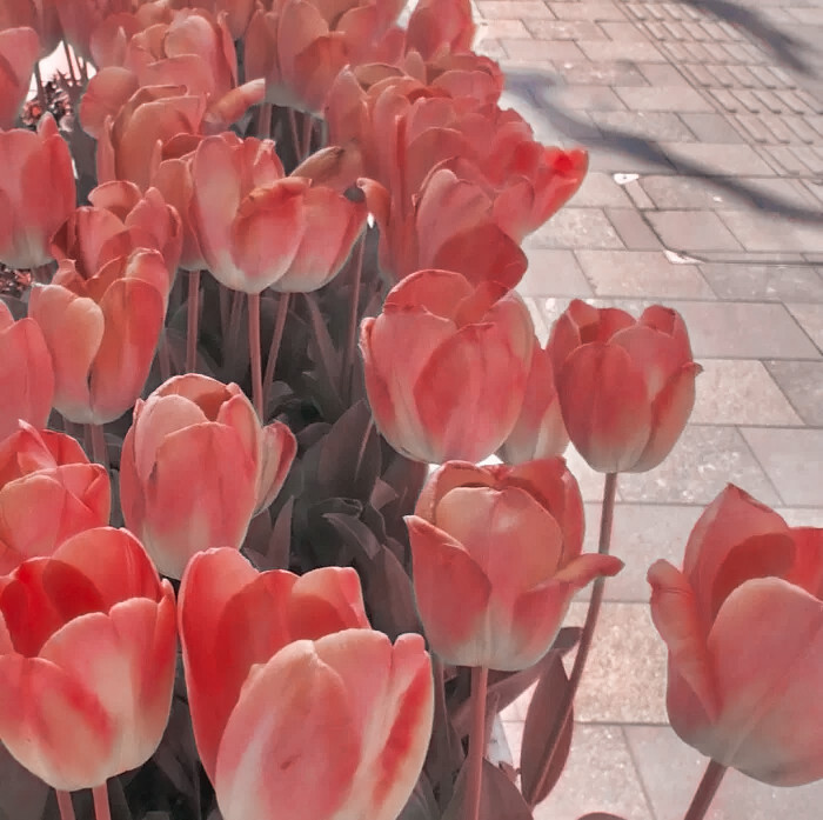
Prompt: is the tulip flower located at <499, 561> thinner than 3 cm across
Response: no

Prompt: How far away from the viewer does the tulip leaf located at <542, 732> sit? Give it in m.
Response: roughly 0.69 m

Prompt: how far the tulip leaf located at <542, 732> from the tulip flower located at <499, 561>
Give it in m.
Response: roughly 0.22 m

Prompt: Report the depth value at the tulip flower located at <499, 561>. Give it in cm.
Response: roughly 49 cm

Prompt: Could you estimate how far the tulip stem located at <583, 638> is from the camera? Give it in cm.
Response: roughly 64 cm

